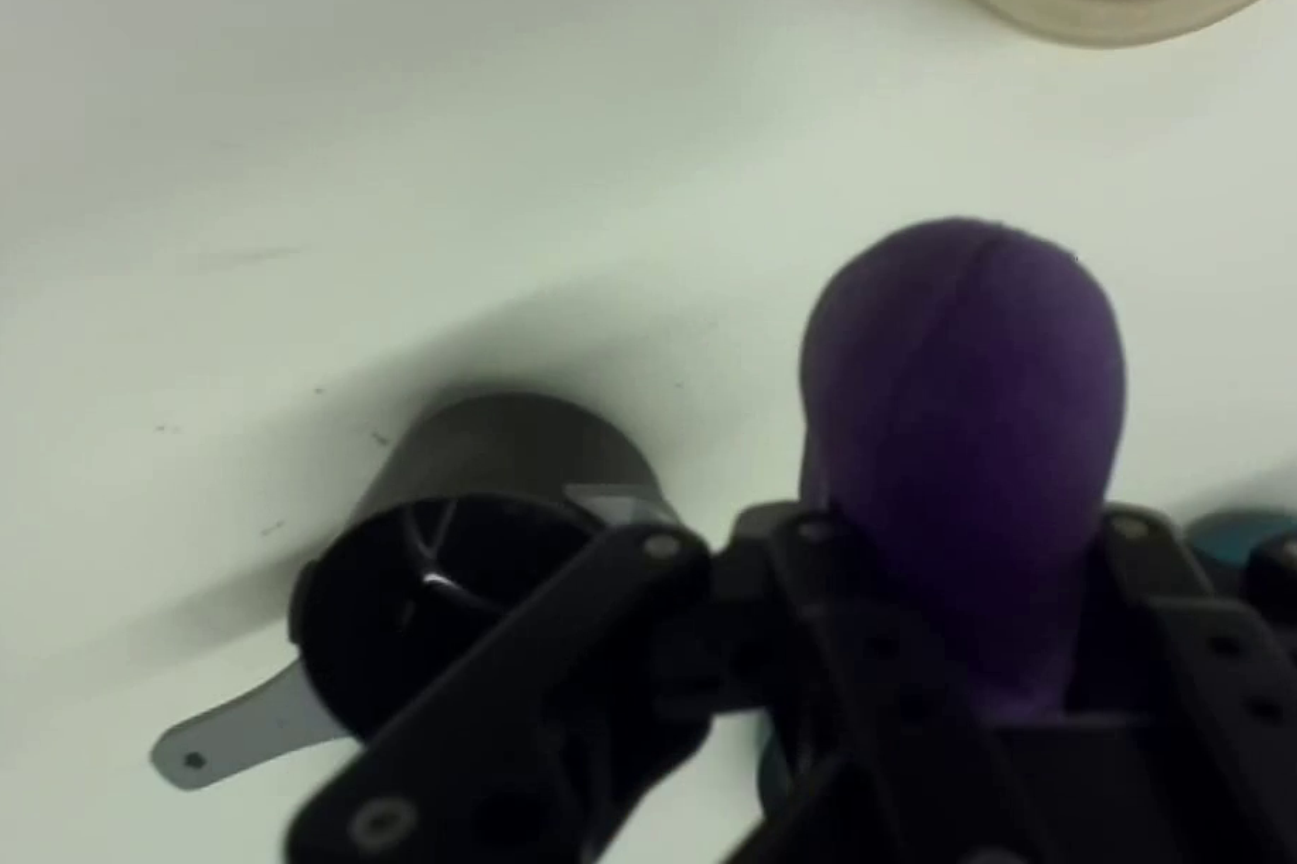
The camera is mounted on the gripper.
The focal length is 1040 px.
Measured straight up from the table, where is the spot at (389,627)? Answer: Relative to the table, the height of the spot at (389,627) is 5.9 cm.
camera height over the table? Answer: The lens's height over the table is 35.1 cm.
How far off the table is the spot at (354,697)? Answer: Relative to the table, the height of the spot at (354,697) is 7.7 cm.
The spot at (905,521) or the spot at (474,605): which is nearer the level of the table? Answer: The one that's lower is the spot at (474,605).
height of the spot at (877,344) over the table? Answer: Measured up from the table, the spot at (877,344) is at 22.9 cm.
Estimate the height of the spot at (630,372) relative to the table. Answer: Relative to the table, the height of the spot at (630,372) is 0.0 cm.
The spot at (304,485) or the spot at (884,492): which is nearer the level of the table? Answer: The one that's lower is the spot at (304,485).
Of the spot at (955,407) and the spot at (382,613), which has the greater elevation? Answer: The one that's higher is the spot at (955,407).
